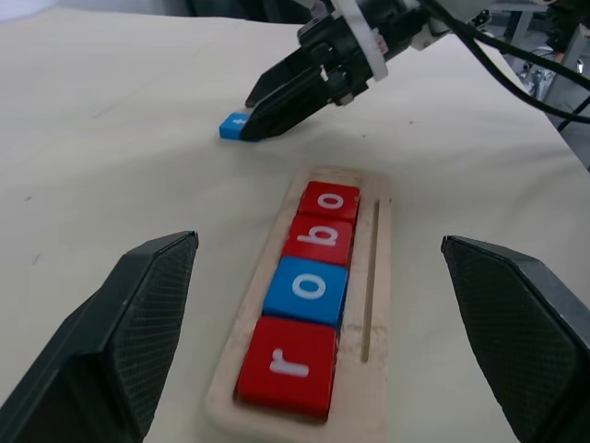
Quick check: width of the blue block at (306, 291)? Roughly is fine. Side to side, the width of the blue block at (306, 291) is about 3 centimetres.
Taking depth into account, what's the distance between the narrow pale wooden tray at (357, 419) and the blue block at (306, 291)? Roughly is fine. The real-world distance between the narrow pale wooden tray at (357, 419) and the blue block at (306, 291) is approximately 5 centimetres.
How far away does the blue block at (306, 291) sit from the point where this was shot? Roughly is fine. The z-distance from the camera to the blue block at (306, 291) is 14 centimetres.
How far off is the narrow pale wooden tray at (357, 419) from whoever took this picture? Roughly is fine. The distance from the camera to the narrow pale wooden tray at (357, 419) is 11 centimetres.
